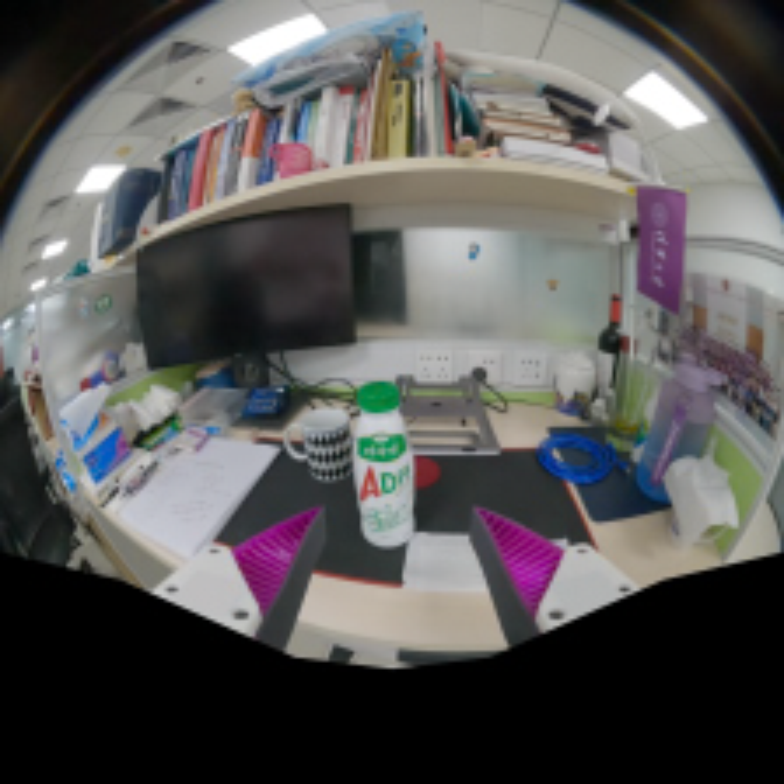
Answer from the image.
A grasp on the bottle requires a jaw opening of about 6 centimetres.
